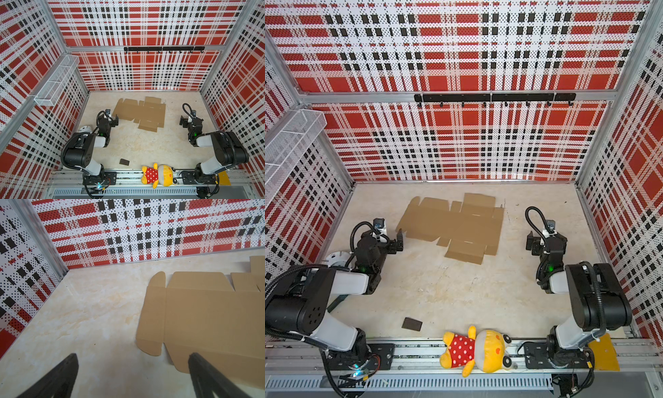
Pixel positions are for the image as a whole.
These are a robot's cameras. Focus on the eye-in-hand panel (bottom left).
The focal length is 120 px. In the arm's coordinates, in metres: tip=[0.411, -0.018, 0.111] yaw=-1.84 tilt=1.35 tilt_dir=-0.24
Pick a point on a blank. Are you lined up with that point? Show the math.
Blank: at (215, 321)
Where the gripper would land if lowered vertically: (143, 394)
Gap right in the picture ~ 0.147 m
Gap up in the picture ~ 0.098 m
Picture right, in the arm's axes = (cos(yaw), sin(yaw)) = (cos(-1.84), sin(-1.84)) = (-0.266, -0.964)
Picture up, in the arm's axes = (-sin(yaw), cos(yaw)) = (0.964, -0.266)
Move = gap right * picture right + gap up * picture up = 0.147 * (-0.266, -0.964) + 0.098 * (0.964, -0.266) = (0.055, -0.168) m
Goal = tip + move = (0.411, -0.018) + (0.055, -0.168) = (0.466, -0.186) m
Length of the move = sqrt(0.055**2 + (-0.168)**2) = 0.177 m
Lined up (within 0.02 m)? 0.177 >= 0.02, so no
